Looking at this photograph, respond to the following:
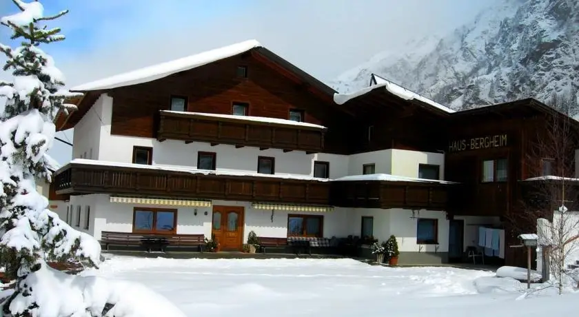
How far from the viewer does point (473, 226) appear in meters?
30.3

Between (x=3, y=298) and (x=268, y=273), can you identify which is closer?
(x=3, y=298)

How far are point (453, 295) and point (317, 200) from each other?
46.9 ft

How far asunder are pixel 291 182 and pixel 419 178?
6.18 metres

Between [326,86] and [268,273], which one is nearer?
[268,273]

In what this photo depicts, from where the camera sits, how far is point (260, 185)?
93.0 feet

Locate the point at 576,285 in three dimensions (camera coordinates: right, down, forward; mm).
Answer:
(8097, 3587, 16922)

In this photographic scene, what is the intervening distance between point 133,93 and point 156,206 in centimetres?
536

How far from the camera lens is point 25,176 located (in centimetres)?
1079

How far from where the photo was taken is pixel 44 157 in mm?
10953

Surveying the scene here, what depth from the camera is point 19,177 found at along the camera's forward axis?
1057cm

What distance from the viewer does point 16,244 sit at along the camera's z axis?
33.0 ft

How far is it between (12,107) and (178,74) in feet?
60.0

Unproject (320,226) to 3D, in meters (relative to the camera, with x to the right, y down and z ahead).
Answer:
(1.59, 3.52, 31.12)

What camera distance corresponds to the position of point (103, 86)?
2644 cm

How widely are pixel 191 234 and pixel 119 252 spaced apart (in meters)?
3.54

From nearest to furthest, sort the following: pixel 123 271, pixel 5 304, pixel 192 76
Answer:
pixel 5 304, pixel 123 271, pixel 192 76

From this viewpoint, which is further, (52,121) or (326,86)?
(326,86)

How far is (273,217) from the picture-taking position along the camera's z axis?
2980cm

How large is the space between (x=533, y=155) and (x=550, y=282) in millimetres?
8539

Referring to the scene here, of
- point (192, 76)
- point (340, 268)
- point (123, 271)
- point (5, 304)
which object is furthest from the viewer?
point (192, 76)

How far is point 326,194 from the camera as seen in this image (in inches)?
1171

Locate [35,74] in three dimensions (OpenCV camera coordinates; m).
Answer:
(-4.56, -1.50, 10.78)
